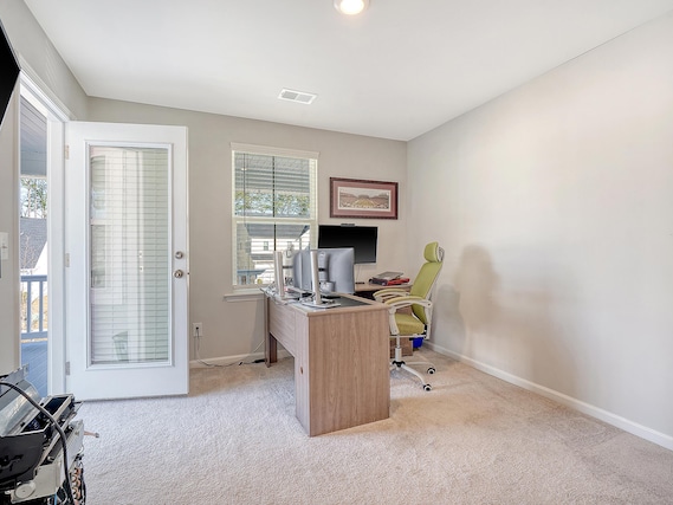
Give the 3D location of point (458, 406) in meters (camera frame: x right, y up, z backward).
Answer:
(0.93, -1.17, -2.48)

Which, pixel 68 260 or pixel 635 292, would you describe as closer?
pixel 635 292

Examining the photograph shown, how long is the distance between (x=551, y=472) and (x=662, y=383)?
0.93m

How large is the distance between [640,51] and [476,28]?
1.05m

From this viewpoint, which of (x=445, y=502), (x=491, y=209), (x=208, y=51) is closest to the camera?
(x=445, y=502)

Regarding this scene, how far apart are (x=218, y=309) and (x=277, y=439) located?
173 cm

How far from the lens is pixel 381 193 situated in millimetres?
4229

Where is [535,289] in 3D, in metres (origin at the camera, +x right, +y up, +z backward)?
(1.66, -0.31, -2.70)

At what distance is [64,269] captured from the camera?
2.70 metres

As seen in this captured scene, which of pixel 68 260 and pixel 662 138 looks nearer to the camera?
pixel 662 138

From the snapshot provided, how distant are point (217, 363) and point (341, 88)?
2944 mm

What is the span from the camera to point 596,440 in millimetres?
2001

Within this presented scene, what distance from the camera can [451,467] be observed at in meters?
1.80

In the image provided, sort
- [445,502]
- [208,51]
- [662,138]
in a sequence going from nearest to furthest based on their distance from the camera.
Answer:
[445,502], [662,138], [208,51]

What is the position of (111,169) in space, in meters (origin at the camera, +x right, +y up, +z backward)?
(-1.84, 0.68, -2.81)

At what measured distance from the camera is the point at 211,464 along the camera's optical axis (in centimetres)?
191

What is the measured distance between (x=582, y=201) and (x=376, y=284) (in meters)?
2.12

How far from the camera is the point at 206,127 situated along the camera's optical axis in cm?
345

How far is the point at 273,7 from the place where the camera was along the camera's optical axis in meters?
1.96

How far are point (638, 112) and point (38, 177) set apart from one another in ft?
19.3

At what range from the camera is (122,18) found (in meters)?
2.08

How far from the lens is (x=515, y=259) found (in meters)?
2.88
